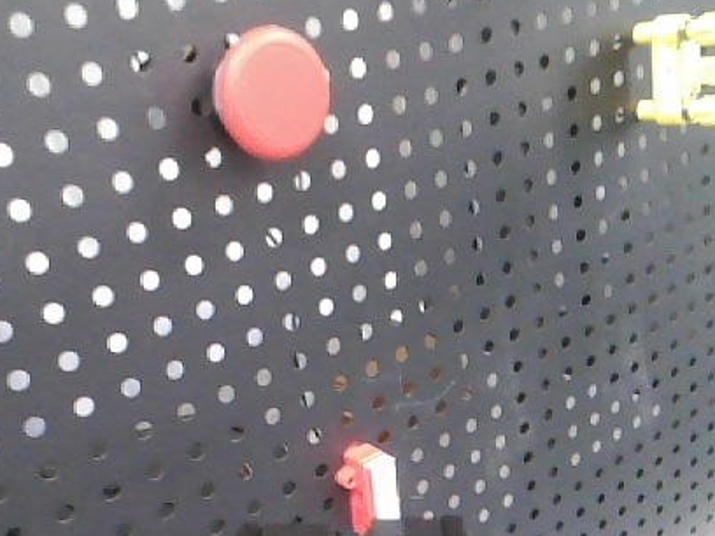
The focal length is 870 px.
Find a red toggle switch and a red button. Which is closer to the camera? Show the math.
Red toggle switch: pixel (368, 484), depth ~ 32.9 cm
Red button: pixel (270, 90), depth ~ 25.8 cm
Comparison: 25.8 < 32.9
Closer: red button
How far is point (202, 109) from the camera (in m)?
0.276
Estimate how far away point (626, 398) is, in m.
0.440
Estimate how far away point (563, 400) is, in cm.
40.9
